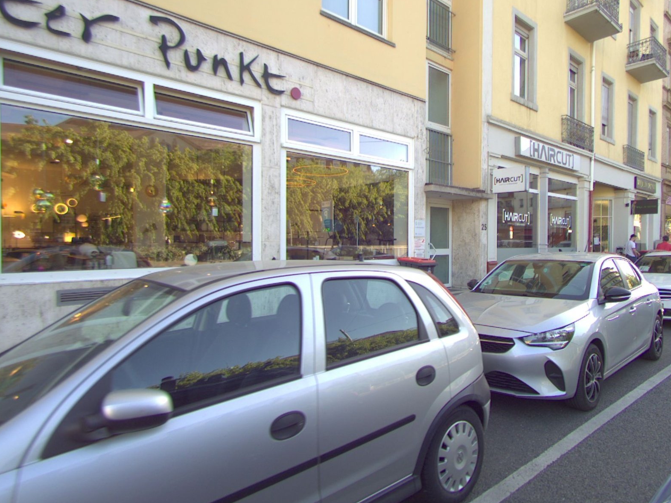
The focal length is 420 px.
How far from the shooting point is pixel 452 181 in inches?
438

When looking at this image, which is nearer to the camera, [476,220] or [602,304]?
[602,304]

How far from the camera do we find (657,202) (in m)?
19.6

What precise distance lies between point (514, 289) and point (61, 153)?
12.5 m

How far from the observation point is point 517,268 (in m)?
5.95

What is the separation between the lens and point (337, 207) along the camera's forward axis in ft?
36.8

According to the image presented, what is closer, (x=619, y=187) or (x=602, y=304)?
(x=602, y=304)

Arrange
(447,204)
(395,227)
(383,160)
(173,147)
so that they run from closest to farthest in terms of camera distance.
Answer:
1. (383,160)
2. (395,227)
3. (447,204)
4. (173,147)

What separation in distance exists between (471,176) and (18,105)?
910cm

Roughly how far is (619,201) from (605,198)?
1.95 m

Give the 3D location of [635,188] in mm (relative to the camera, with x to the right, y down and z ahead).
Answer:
(12931, -2613, 17513)

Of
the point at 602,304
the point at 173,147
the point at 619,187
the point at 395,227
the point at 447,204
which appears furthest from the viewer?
the point at 619,187

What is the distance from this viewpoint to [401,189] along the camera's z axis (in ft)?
30.2

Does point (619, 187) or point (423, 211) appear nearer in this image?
point (423, 211)

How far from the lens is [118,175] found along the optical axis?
1605cm

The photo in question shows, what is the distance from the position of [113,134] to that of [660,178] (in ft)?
76.0

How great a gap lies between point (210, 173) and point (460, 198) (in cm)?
876

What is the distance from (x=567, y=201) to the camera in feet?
48.2

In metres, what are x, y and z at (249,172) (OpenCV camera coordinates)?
(-1.40, -1.24, 6.98)

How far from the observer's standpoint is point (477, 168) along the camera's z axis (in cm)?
1054

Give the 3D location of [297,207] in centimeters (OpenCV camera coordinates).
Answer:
(-110, -126, 1266)

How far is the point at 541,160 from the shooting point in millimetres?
12430

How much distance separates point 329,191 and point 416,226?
10.6 feet
